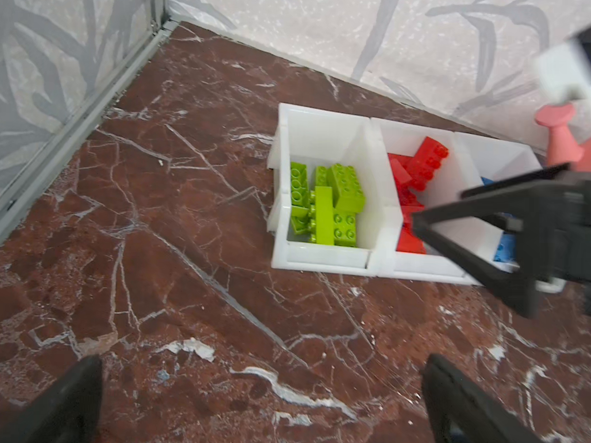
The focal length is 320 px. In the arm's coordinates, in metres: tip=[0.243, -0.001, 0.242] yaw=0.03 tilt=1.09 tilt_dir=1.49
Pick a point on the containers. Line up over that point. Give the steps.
Containers: at (323, 260)
Where the gripper would land: (204, 416)
Offset right in the picture ≈ 0.113 m
Offset up in the picture ≈ 0.129 m
Picture right, in the arm's axes = (cos(yaw), sin(yaw)) = (cos(0.03), sin(0.03)) = (1.000, 0.030)
Picture up, in the arm's axes = (-sin(yaw), cos(yaw)) = (-0.030, 1.000)
Move = offset right * picture right + offset up * picture up = 0.113 * (1.000, 0.030) + 0.129 * (-0.030, 1.000) = (0.109, 0.132) m
Goal = tip + move = (0.243, -0.001) + (0.109, 0.132) = (0.352, 0.131) m
Distance to move = sqrt(0.109^2 + 0.132^2) = 0.171 m
Lined up to begin with (within 0.02 m)? 0.171 >= 0.02, so no
